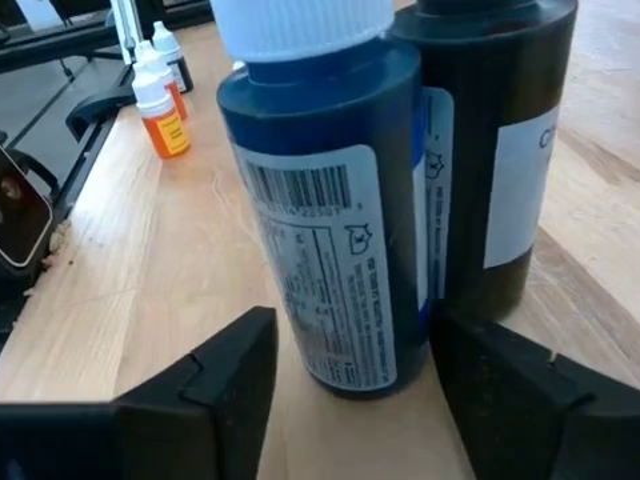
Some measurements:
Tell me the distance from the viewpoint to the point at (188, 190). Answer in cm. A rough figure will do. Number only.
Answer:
20
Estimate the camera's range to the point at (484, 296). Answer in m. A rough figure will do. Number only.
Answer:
0.11
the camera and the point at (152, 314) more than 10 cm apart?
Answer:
Yes.
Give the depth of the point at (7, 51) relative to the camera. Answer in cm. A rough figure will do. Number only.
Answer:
50
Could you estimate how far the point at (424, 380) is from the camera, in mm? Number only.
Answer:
108
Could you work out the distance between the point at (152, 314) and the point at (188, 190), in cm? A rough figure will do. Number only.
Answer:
8
